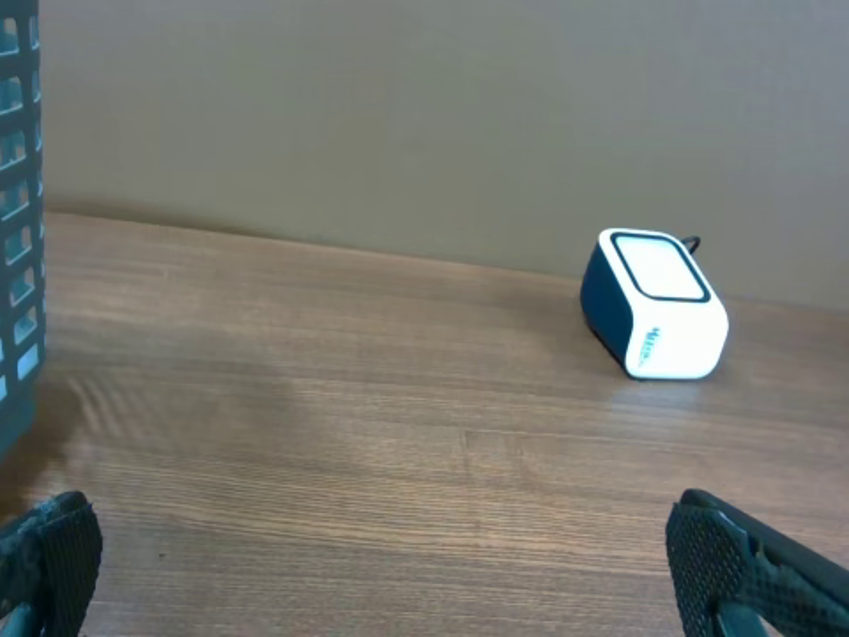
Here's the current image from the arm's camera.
(1) Measure how far the white barcode scanner is from the gripper's fingertips.
Solution: 0.421m.
